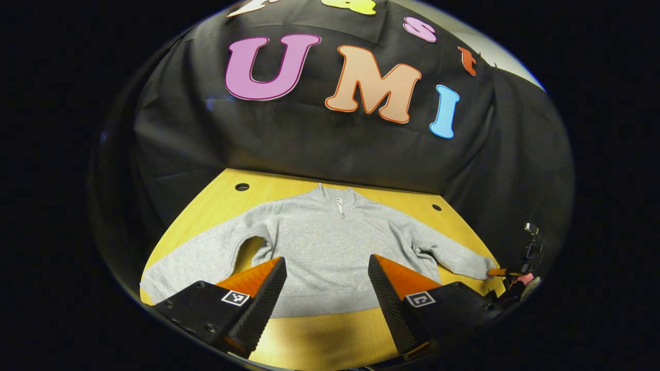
Prompt: Which is the closer of the two, the spot at pixel (218,155) or the spot at pixel (354,82)? Reply in plain English.
Response: Should be the spot at pixel (354,82).

Prompt: What's the z-distance of the spot at pixel (375,276) from the camera? Reply in plain English.
Response: Roughly 11.7 centimetres from the viewpoint.

Prompt: Ranking the spot at pixel (317,250) and the spot at pixel (196,188) by distance from the camera, which comes out farther? Reply in plain English.
Response: Probably the spot at pixel (196,188).

Prompt: What's the length of the vector from the spot at pixel (196,188) to the spot at pixel (354,82)? Reply in plain English.
Response: I'd say 76.9 centimetres.

Prompt: is the camera less than 40 centimetres away from the spot at pixel (458,152)
Response: No

Prompt: What depth does the camera see the spot at pixel (232,180) at? Reply in plain English.
Response: I'd say 55.6 centimetres.

Prompt: Tell me the distance between the spot at pixel (375,276) and the spot at pixel (458,152). Reply in plain English.
Response: They're about 79.2 centimetres apart.

Prompt: From the spot at pixel (317,250), how far is the spot at pixel (218,155)? Reply in plain English.
Response: Roughly 56.4 centimetres.

